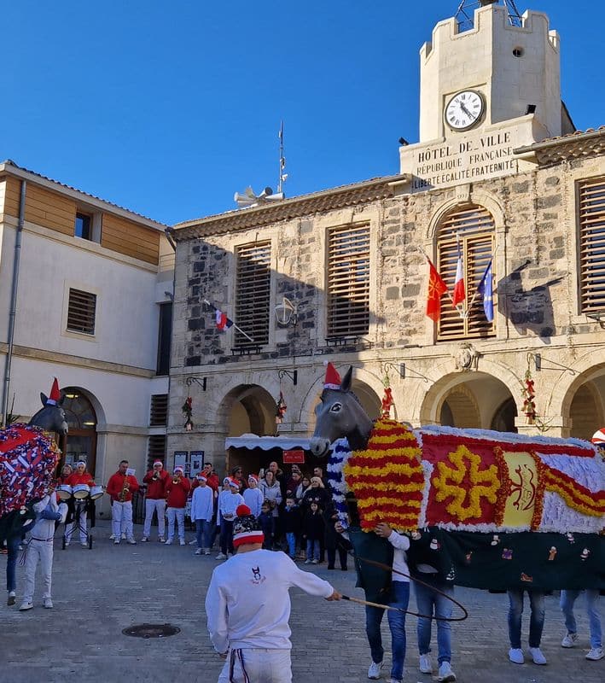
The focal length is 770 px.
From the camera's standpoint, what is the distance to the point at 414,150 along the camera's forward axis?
18.8 meters

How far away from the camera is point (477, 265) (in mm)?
17703

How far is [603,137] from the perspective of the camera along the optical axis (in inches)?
634

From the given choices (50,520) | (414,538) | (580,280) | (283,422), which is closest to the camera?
(414,538)

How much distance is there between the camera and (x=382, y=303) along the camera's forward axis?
1866cm

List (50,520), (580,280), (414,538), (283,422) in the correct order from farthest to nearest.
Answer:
(283,422), (580,280), (50,520), (414,538)

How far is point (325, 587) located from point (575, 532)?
12.7ft

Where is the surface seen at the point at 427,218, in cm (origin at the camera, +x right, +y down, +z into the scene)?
(299, -294, 1838)

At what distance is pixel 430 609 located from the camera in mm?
6816

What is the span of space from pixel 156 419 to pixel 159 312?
11.2 feet

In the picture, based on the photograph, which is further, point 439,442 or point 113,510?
point 113,510

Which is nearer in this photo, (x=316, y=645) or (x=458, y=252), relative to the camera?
(x=316, y=645)

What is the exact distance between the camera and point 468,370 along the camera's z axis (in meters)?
17.2

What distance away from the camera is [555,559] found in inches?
291

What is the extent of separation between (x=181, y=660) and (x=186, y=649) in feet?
1.29

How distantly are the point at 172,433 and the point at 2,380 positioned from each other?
15.8ft

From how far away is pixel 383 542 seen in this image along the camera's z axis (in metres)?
6.62

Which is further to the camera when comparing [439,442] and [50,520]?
[50,520]

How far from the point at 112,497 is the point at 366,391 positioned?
808 cm

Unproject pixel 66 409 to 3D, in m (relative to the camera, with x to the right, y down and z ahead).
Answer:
(-6.75, 1.94, 21.84)

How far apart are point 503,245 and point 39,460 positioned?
38.3ft

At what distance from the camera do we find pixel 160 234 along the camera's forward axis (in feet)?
81.6

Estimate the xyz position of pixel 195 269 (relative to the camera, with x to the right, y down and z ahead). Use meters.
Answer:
(-3.12, -2.11, 22.38)
